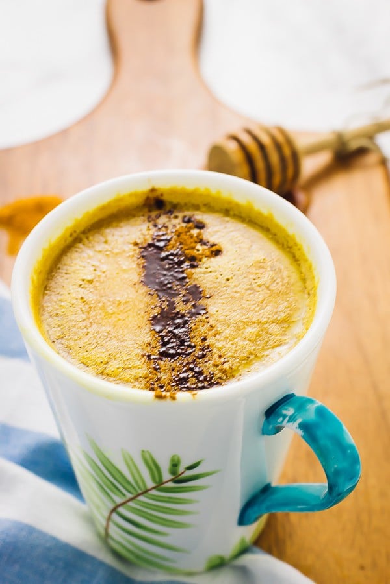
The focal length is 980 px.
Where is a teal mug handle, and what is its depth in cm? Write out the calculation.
Pixel: (324, 450)
Endpoints: (289, 510), (325, 407)
Span in pixels = √((325 - 289)² + (510 - 407)²) = 109 px
Physical span ≈ 3.0 cm
Depth = focal length · physical span / span in pixels = 980 · 3.0 / 109 = 27.0 cm
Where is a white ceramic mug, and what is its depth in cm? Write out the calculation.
Pixel: (190, 440)
Endpoints: (129, 177), (226, 560)
Span in pixels = √((226 - 129)² + (560 - 177)²) = 395 px
Physical span ≈ 11.7 cm
Depth = focal length · physical span / span in pixels = 980 · 11.7 / 395 = 29.0 cm
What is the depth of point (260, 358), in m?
0.289
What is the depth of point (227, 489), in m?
0.299
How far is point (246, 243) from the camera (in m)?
0.327
